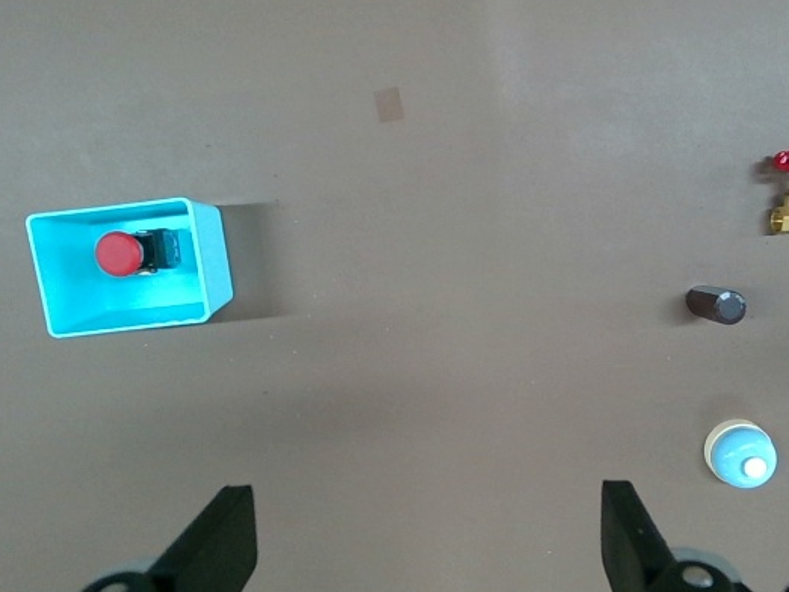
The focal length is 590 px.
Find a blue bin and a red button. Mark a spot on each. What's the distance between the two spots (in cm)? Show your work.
Blue bin: at (86, 299), depth: about 54.9 cm
Red button: at (120, 254), depth: about 48.8 cm
Difference across the image: about 7.9 cm
Depth difference = 54.9 - 48.8 = 6.1 cm
Total distance = sqrt(difference across the image^2 + depth difference^2) = sqrt(7.9^2 + 6.1^2) = 10.0 cm
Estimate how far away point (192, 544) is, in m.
0.119
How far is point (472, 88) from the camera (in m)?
0.543
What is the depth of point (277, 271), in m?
0.568
